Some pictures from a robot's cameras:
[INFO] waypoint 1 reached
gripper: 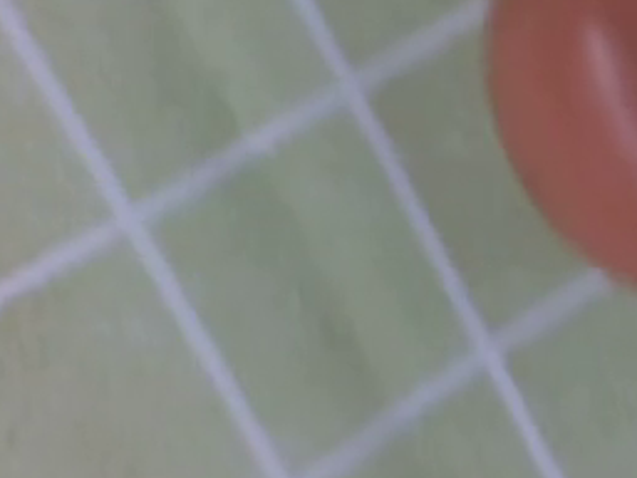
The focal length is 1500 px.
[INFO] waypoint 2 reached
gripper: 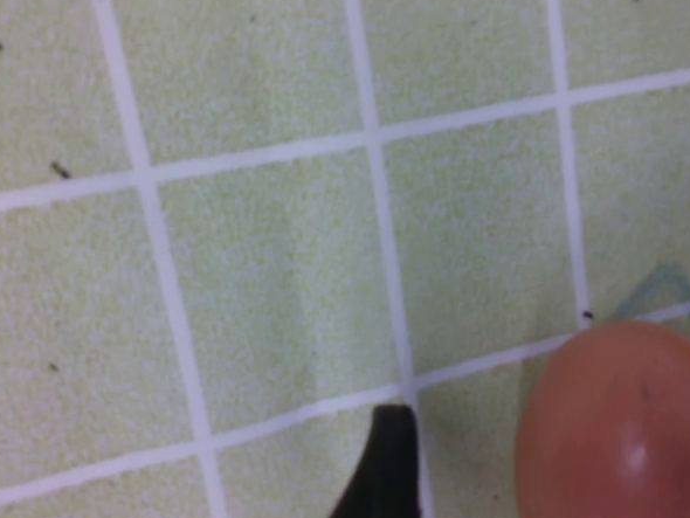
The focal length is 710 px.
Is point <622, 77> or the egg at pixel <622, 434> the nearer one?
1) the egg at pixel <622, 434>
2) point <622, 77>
1) the egg at pixel <622, 434>
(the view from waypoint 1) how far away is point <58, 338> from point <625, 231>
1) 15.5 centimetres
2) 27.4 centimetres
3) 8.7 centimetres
3) 8.7 centimetres
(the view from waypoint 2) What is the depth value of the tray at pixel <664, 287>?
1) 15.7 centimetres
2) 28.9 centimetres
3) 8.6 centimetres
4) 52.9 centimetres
1) 15.7 centimetres
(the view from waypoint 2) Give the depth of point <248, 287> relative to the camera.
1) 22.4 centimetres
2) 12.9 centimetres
2) 12.9 centimetres
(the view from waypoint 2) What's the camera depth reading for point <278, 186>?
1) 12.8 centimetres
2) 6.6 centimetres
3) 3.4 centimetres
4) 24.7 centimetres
1) 12.8 centimetres
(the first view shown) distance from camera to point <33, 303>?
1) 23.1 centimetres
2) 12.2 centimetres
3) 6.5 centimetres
1) 23.1 centimetres
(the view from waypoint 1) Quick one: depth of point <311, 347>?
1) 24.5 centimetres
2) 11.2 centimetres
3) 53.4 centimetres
1) 24.5 centimetres
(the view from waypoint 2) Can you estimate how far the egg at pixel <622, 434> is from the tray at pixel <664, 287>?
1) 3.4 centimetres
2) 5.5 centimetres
2) 5.5 centimetres
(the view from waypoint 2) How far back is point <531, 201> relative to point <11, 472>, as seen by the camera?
2.0 centimetres
